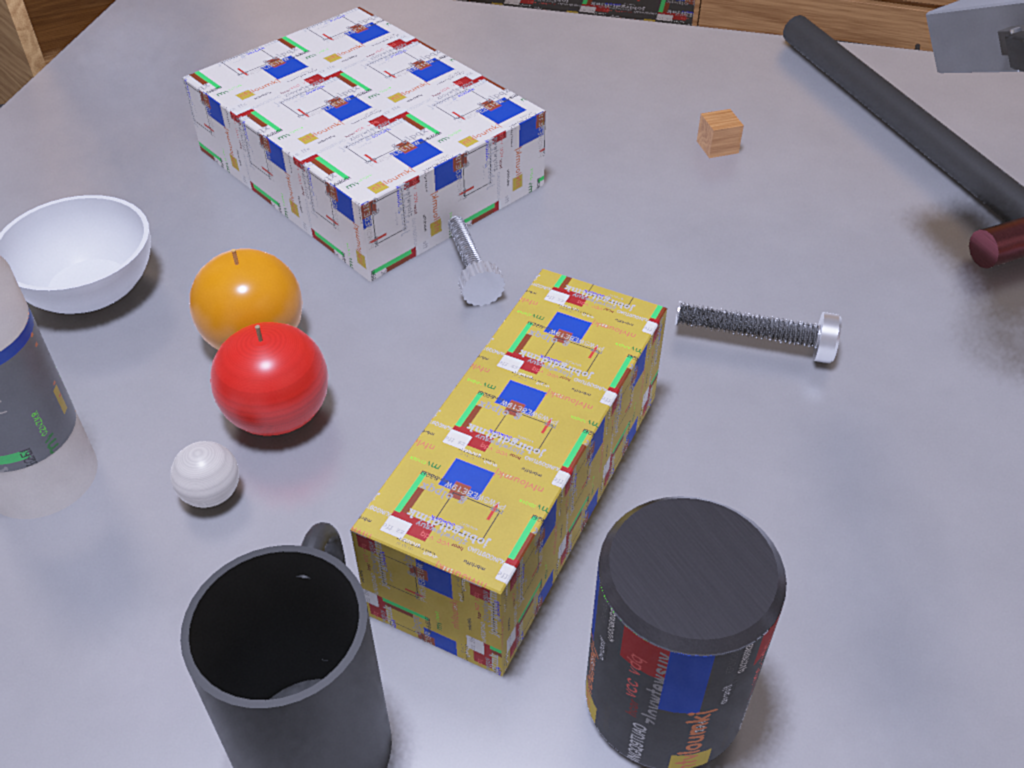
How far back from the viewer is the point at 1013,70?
1.719 feet

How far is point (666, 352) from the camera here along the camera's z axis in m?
0.644

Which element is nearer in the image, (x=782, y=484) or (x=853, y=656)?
(x=853, y=656)

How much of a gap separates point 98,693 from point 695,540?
0.291 m

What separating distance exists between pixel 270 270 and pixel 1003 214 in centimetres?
50.7

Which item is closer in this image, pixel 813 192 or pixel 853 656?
pixel 853 656

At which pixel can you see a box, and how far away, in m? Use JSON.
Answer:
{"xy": [510, 470], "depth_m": 0.484}

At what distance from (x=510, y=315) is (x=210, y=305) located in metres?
0.180

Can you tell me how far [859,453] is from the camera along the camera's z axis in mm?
587

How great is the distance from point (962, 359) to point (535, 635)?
33.1cm

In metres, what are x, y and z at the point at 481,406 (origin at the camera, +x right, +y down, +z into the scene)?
(-0.015, 0.011, 0.512)

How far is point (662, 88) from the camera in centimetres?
86.4

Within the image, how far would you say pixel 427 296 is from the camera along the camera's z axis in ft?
2.235

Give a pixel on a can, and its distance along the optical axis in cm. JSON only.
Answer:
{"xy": [680, 629], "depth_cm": 38.5}

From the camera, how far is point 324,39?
0.792 meters

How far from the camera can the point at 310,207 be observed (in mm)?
701

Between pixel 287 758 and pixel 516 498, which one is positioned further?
pixel 516 498

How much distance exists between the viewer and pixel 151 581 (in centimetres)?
52.8

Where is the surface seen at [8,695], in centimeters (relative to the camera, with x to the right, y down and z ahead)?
(-23.7, 14.7, 48.5)
